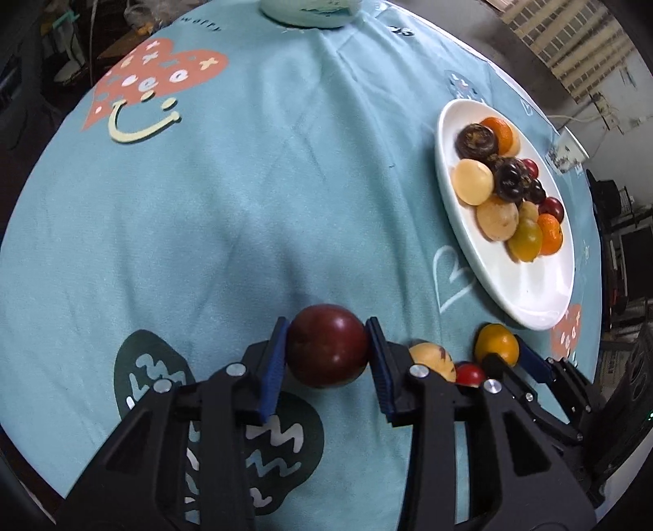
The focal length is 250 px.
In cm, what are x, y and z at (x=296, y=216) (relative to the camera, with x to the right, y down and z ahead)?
(-1.9, -2.7, 15.4)

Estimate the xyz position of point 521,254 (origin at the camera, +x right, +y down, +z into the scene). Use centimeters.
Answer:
(17.8, -0.4, 17.9)

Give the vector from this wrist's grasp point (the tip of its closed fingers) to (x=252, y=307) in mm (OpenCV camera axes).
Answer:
(-42, -8, 5)

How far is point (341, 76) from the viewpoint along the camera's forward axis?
0.616 feet

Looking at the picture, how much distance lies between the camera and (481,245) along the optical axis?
185 mm

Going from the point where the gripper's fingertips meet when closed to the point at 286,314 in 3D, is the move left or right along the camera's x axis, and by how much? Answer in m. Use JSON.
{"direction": "left", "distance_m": 0.023}

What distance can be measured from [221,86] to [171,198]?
0.109 meters

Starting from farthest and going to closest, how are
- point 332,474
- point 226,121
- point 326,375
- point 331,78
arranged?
point 331,78 → point 226,121 → point 332,474 → point 326,375

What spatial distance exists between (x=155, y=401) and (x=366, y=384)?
12.3 centimetres

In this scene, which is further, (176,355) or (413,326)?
(413,326)

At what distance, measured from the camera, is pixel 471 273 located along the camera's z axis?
175 mm

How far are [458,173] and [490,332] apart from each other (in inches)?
5.01

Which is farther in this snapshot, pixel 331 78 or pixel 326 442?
pixel 331 78

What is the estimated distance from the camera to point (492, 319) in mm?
175

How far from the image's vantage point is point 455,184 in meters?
0.178

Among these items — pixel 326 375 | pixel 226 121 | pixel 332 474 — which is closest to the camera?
pixel 326 375

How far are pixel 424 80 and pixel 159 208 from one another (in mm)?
308

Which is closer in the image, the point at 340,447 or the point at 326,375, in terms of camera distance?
the point at 326,375

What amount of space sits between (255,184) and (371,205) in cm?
7.9

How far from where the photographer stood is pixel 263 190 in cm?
15.2

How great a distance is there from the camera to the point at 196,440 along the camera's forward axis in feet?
0.319

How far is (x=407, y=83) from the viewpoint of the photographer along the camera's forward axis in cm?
22.0

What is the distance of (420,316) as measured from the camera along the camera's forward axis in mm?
160

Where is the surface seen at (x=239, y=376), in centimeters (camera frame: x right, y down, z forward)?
(-2.8, 3.8, 7.2)

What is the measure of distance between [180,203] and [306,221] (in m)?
0.082

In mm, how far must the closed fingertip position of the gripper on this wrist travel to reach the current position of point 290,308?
24

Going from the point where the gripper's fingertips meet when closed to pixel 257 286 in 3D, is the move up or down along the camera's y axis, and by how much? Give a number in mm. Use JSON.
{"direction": "up", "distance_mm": 19}
